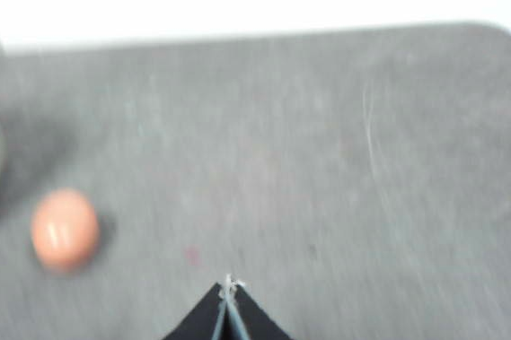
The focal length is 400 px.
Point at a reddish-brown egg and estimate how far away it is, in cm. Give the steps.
Position in the image: (65, 231)
Opposite edges: (33, 240), (97, 219)
Span in pixels = sqrt((97 - 33)^2 + (240 - 219)^2) = 67 px
Physical span ≈ 4.6 cm
Depth = focal length * physical span / span in pixels = 400 * 4.6 / 67 = 27.5 cm
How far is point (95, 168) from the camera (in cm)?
39.4
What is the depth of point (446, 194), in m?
0.34
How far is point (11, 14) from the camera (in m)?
0.68
